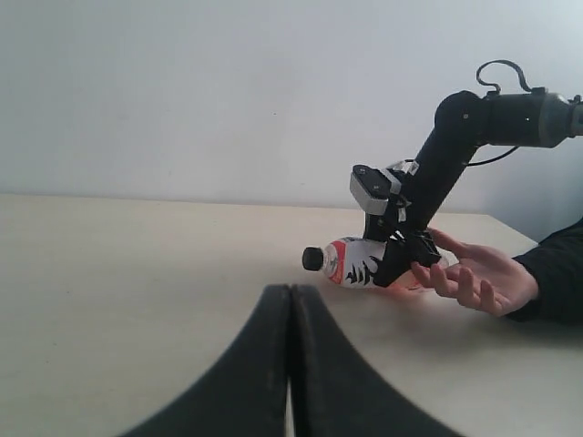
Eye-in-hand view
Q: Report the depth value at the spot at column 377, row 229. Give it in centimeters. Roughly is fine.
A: Close to 58 cm.
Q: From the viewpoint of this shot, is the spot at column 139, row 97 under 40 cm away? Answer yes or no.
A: no
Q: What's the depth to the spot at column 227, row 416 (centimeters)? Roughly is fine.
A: 6 cm, roughly.
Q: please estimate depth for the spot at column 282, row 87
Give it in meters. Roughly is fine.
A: 0.72 m from the camera.
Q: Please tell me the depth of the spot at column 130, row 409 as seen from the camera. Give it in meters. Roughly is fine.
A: Roughly 0.35 m from the viewpoint.
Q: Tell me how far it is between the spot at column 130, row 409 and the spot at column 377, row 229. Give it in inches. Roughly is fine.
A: Roughly 14 in.
